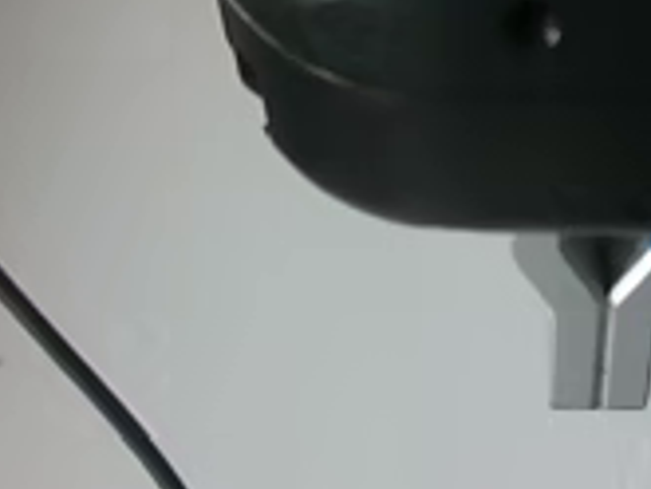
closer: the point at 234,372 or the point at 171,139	the point at 234,372
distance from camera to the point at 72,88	47 cm
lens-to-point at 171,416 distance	37 cm
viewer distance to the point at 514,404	32 cm
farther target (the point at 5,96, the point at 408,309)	the point at 5,96
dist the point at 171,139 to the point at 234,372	11 cm
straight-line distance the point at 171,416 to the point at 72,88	16 cm
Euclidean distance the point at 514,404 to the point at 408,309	5 cm
